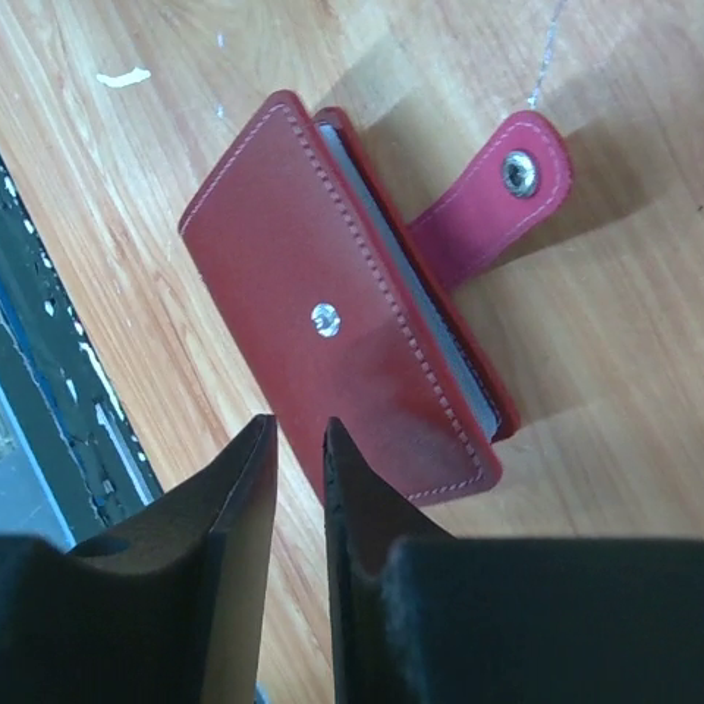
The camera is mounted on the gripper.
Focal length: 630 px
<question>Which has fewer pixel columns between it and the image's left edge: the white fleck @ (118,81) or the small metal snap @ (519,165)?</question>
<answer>the white fleck</answer>
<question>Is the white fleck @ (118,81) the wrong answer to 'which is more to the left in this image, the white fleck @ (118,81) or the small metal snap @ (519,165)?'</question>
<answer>no</answer>
